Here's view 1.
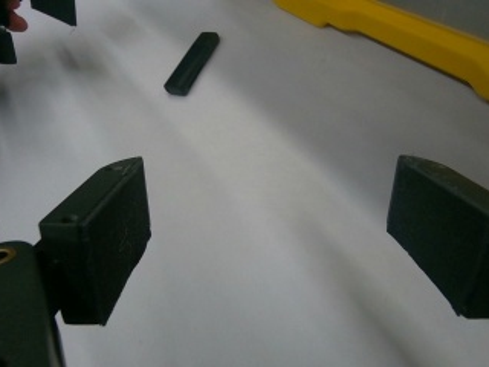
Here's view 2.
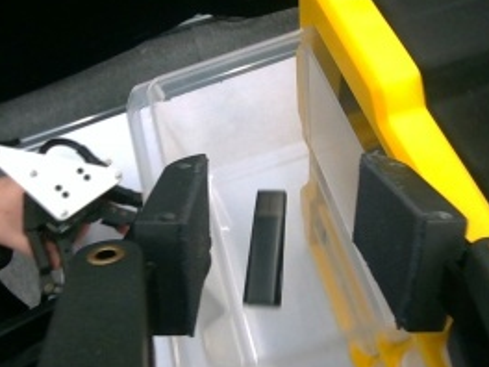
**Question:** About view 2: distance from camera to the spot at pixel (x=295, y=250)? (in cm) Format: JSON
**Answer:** {"answer_cm": 42.6}

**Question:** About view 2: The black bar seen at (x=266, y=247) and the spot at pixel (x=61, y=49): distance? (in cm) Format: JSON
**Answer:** {"answer_cm": 131.4}

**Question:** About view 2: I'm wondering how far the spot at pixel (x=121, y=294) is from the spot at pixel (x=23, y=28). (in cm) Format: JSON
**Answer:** {"answer_cm": 136.3}

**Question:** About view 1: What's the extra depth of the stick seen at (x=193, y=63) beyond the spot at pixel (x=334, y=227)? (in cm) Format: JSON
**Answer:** {"answer_cm": 8.7}

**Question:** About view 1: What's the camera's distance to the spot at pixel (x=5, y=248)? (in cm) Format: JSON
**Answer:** {"answer_cm": 6.9}

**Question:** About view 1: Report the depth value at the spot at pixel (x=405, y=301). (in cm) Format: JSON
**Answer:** {"answer_cm": 13.4}

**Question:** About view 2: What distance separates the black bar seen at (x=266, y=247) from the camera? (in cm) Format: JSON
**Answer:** {"answer_cm": 20.1}

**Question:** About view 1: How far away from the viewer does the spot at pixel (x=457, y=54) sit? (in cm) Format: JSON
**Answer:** {"answer_cm": 16.4}

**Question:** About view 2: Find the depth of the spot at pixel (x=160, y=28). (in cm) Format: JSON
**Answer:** {"answer_cm": 133.6}

